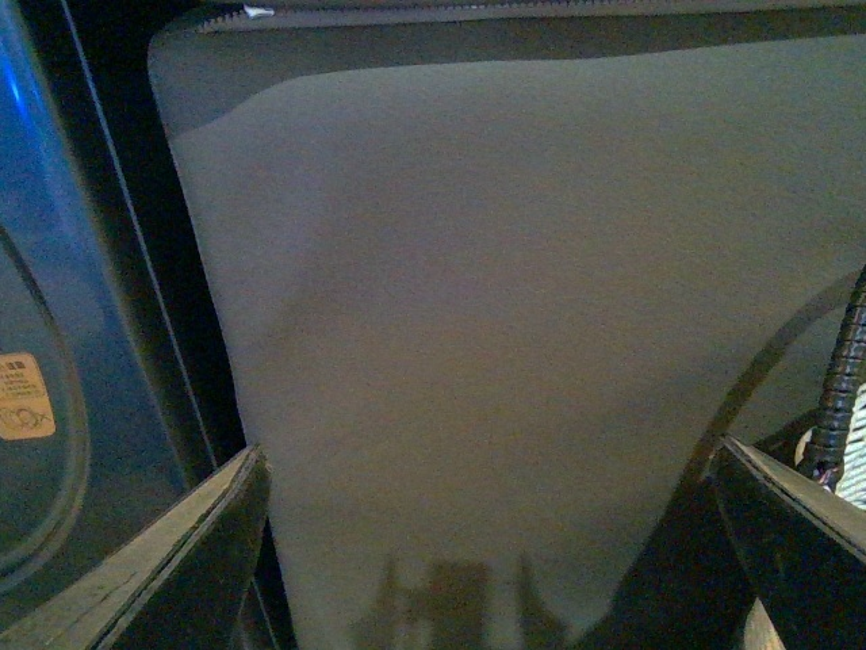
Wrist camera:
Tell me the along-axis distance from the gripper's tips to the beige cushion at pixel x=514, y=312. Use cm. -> 16.7 cm
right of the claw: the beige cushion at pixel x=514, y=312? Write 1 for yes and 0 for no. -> 1
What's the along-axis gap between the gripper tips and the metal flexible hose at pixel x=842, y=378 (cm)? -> 7.7 cm
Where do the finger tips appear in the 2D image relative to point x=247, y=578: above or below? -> above
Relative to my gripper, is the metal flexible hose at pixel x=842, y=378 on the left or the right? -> right
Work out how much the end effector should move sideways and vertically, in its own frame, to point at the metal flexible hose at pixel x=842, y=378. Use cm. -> right 13.4 cm, down 3.7 cm
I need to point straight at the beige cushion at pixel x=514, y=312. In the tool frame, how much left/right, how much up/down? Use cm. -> right 3.3 cm, down 5.9 cm
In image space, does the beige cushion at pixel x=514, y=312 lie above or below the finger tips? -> above
